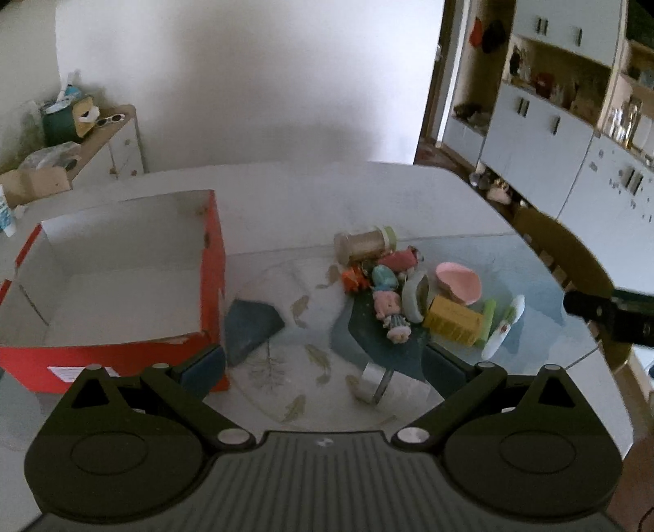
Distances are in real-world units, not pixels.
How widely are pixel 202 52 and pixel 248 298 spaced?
3.478ft

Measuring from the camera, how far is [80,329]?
0.979 ft

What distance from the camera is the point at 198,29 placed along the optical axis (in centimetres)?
79.3

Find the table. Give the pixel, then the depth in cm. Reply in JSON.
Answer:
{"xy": [294, 204], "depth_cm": 52.7}

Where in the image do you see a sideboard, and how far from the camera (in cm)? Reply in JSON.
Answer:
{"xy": [105, 146], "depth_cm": 71.8}

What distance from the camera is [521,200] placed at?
202.2 centimetres

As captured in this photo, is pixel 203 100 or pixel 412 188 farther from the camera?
pixel 203 100

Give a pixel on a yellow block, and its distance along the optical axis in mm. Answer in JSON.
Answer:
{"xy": [451, 321], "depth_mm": 330}

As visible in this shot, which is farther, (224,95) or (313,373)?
(224,95)

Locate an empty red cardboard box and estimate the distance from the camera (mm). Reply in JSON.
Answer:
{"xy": [122, 348], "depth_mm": 189}

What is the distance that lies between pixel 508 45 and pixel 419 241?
8.213 feet

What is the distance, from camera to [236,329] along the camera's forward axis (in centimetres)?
33.6

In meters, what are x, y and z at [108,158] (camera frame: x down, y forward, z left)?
(-0.365, 0.750, 0.692)

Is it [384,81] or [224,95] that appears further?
[384,81]

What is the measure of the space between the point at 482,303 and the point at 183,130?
1226mm

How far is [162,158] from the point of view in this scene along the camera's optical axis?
1.12 metres

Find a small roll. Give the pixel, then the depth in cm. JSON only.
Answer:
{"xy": [374, 380], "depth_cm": 26.5}

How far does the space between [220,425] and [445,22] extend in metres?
3.39

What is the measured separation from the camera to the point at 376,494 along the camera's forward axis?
0.04 metres

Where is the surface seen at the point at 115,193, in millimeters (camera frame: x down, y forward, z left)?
(-169, 528, 445)

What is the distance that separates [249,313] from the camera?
354 millimetres

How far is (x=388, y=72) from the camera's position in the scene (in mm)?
1087

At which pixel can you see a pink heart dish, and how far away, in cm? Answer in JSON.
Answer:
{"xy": [458, 282], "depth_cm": 39.0}
